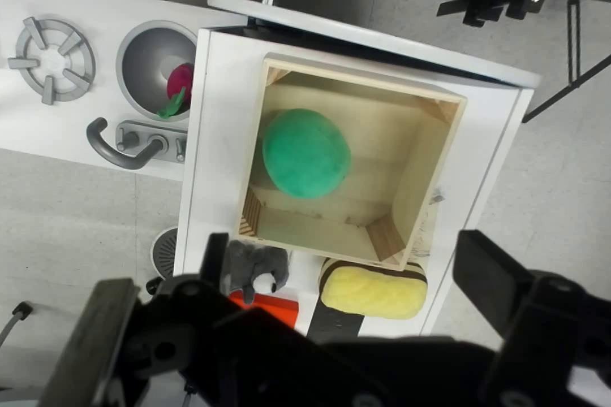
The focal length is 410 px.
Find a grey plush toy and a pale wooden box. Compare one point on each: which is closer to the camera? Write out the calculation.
Grey plush toy: at (255, 272), depth ~ 36.4 cm
Pale wooden box: at (394, 113), depth ~ 32.4 cm
Comparison: 32.4 < 36.4
Closer to the camera: pale wooden box
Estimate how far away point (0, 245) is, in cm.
138.4
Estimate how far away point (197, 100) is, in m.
0.334
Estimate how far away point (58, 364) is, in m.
0.087
